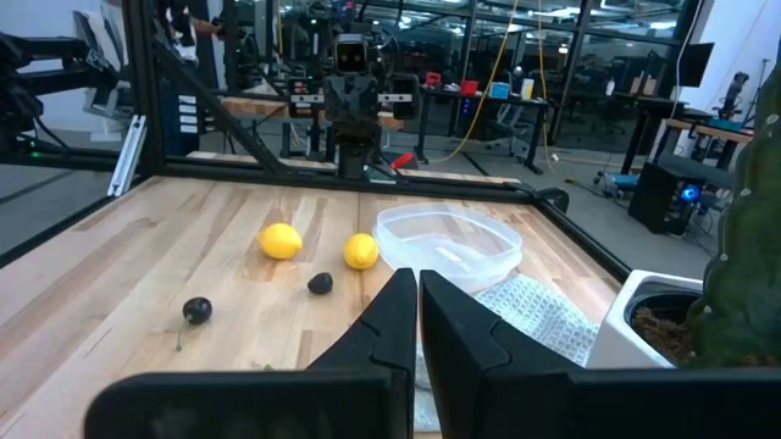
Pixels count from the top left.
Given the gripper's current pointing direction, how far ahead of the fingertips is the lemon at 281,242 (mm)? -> Close to 336 millimeters.
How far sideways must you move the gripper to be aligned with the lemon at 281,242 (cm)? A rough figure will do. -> Close to 14 centimeters to the left.
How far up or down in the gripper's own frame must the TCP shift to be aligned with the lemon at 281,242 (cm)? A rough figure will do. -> It's 14 centimeters down.
